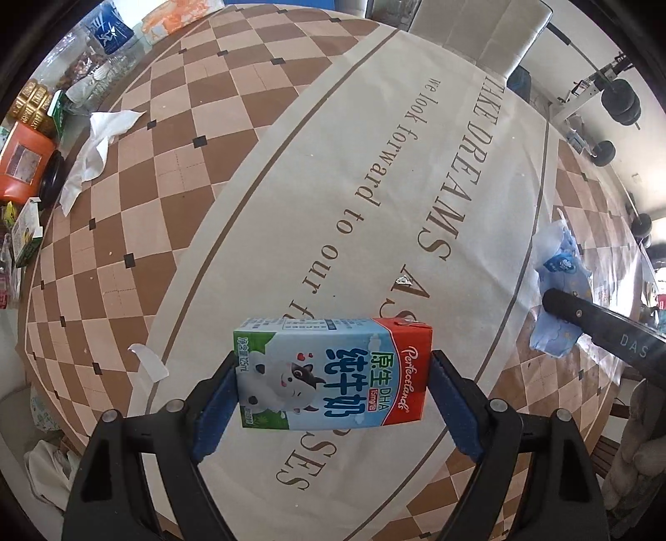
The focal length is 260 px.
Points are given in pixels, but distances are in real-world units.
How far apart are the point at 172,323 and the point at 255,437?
0.418 feet

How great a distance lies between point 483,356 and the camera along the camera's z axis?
20.7 cm

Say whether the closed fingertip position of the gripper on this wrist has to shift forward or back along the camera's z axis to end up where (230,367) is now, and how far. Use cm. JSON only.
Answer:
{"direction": "back", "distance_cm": 2.8}

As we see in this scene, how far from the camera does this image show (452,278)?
0.209 meters

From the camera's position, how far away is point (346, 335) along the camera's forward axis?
0.114 metres

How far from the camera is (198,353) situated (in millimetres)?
193

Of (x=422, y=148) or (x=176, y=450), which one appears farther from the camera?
(x=422, y=148)

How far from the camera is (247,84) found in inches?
8.37

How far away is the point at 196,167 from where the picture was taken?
203mm

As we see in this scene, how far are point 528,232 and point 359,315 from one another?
215 millimetres

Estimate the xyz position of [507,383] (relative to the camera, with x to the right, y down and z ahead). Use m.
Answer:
(0.176, 0.103, 0.208)

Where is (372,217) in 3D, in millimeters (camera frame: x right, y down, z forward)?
(29, -56, 209)

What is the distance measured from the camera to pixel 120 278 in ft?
0.629

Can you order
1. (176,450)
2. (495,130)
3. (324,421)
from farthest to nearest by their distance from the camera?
1. (495,130)
2. (324,421)
3. (176,450)

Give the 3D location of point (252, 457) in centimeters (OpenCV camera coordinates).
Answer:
(-8.1, 16.3, 19.0)

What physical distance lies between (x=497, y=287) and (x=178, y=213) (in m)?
0.312

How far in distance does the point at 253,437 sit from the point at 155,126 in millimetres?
359

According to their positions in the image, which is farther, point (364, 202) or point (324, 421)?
point (364, 202)

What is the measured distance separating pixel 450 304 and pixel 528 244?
0.130 metres

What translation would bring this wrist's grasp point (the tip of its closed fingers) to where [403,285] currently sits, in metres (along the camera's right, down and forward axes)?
(0.054, -0.033, 0.076)

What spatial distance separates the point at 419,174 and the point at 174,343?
0.275 meters

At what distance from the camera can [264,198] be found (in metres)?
0.205

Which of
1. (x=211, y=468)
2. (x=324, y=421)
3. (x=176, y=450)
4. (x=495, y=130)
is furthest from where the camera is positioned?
(x=495, y=130)

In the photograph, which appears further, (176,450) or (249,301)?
(249,301)

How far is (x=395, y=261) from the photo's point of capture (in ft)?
0.681

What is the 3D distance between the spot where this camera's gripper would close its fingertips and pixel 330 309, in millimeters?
73

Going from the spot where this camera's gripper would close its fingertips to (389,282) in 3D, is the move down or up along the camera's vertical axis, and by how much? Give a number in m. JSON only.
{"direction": "up", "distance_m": 0.036}
